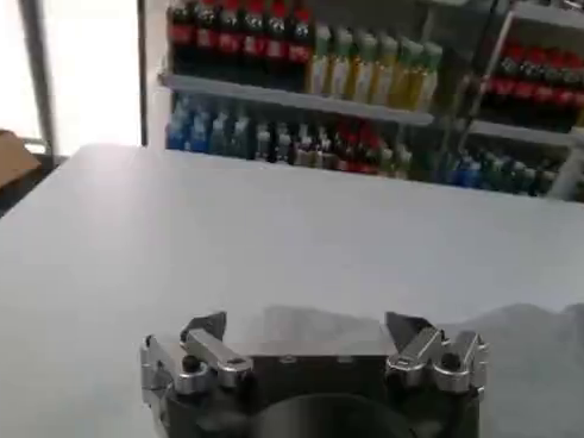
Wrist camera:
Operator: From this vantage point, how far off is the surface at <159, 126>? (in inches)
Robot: 59.7
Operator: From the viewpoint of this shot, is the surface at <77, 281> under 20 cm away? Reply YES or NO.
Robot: NO
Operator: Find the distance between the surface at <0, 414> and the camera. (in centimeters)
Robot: 20.7
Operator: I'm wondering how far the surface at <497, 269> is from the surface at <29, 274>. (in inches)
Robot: 17.5
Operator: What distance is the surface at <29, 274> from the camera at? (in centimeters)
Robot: 30.1
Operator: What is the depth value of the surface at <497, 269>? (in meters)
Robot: 0.423
